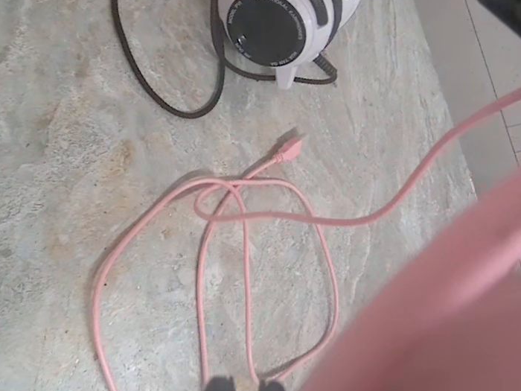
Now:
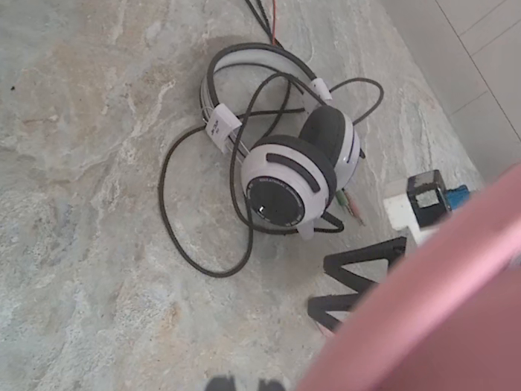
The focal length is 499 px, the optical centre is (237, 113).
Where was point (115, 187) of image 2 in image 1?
out of view
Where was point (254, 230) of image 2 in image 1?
[226, 68]
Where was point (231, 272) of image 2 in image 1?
[197, 113]
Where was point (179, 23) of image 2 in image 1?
out of view
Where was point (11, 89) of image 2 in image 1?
out of view
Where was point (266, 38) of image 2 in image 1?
out of view
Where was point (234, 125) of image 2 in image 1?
out of view
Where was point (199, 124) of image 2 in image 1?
out of view
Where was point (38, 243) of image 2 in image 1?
out of view
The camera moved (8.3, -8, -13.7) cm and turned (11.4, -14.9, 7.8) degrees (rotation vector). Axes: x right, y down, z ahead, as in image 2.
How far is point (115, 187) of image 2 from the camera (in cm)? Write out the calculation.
In image 1: out of view, so can't triangulate
Depth ≈ 51.2 cm
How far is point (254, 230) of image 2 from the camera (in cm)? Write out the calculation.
In image 1: (226, 68)
Lens distortion: small, but non-square pixels can throw off triangulation
Depth ≈ 56.2 cm
